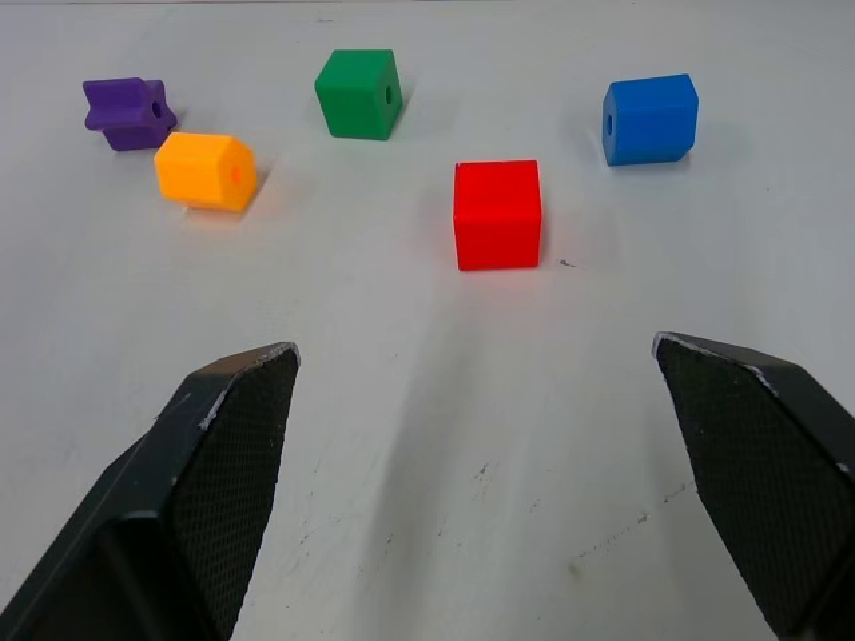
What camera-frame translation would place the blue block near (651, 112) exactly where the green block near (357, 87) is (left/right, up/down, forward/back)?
Left: 112 millimetres / up: 23 millimetres / forward: 32 millimetres.
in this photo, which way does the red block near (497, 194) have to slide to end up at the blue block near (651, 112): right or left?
Right.
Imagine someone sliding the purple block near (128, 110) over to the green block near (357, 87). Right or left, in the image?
Right.
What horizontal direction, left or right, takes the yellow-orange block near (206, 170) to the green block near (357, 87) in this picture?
Right.
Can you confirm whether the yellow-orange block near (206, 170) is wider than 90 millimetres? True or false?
False.
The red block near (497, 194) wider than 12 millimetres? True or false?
True.
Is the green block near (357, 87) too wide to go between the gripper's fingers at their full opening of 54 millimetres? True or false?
False.
